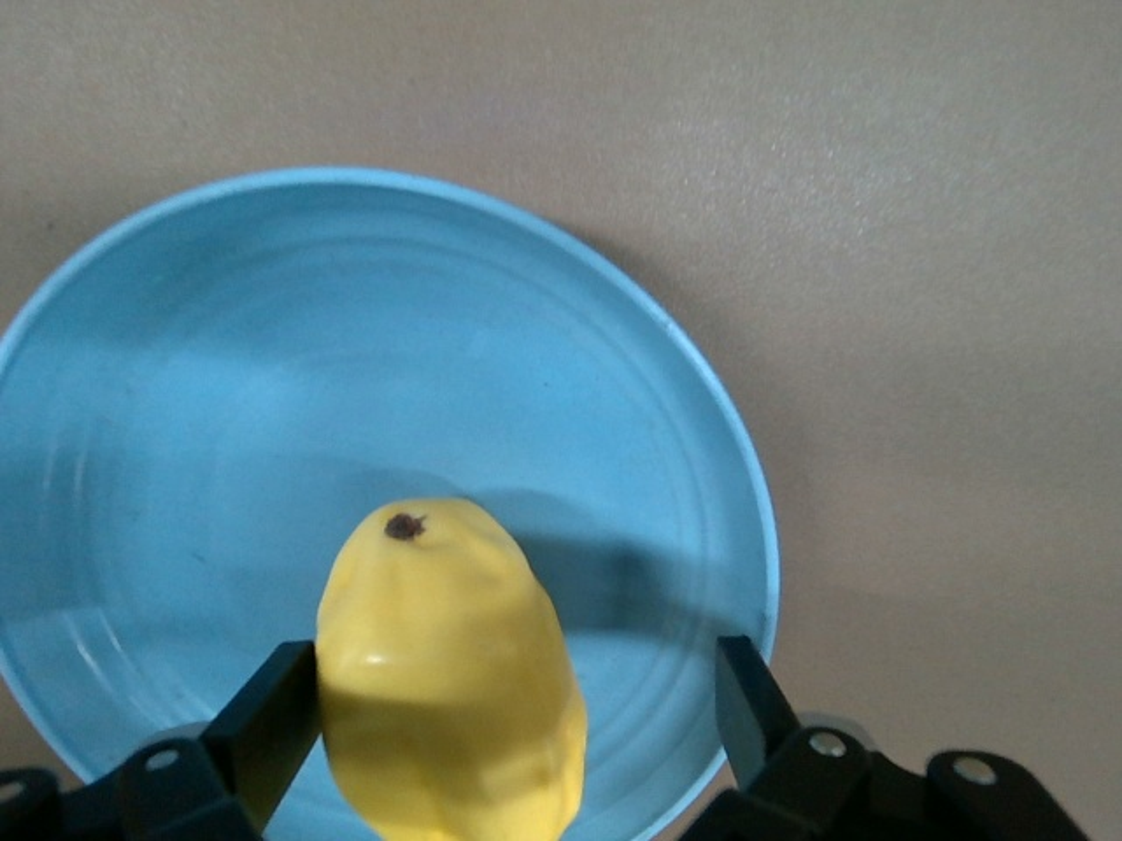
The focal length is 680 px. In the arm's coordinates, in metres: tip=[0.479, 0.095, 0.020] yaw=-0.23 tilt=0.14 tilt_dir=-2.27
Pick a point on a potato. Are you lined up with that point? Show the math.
Potato: at (447, 673)
Where the gripper would land: (520, 670)
Offset right in the picture ≈ -0.010 m
Offset up in the picture ≈ 0.020 m
Picture right, in the arm's axes = (cos(yaw), sin(yaw)) = (cos(-0.23), sin(-0.23)) = (0.974, -0.228)
Picture up, in the arm's axes = (-sin(yaw), cos(yaw)) = (0.228, 0.974)
Move = offset right × picture right + offset up × picture up = -0.010 × (0.974, -0.228) + 0.020 × (0.228, 0.974) = (-0.005, 0.022) m
Target = tip + move = (0.479, 0.095) + (-0.005, 0.022) = (0.474, 0.117) m
Distance to move = √((-0.005)² + 0.022²) = 0.023 m
Lined up (within 0.02 m)? 0.023 ≥ 0.02, so no
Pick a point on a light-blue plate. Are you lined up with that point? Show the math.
Light-blue plate: at (353, 351)
Where the gripper would land: (520, 670)
Offset right in the picture ≈ -0.042 m
Offset up in the picture ≈ 0.075 m
Picture right, in the arm's axes = (cos(yaw), sin(yaw)) = (cos(-0.23), sin(-0.23)) = (0.974, -0.228)
Picture up, in the arm's axes = (-sin(yaw), cos(yaw)) = (0.228, 0.974)
Move = offset right × picture right + offset up × picture up = -0.042 × (0.974, -0.228) + 0.075 × (0.228, 0.974) = (-0.024, 0.083) m
Target = tip + move = (0.479, 0.095) + (-0.024, 0.083) = (0.455, 0.178) m
Distance to move = √((-0.024)² + 0.083²) = 0.086 m
Lined up (within 0.02 m)? 0.086 ≥ 0.02, so no
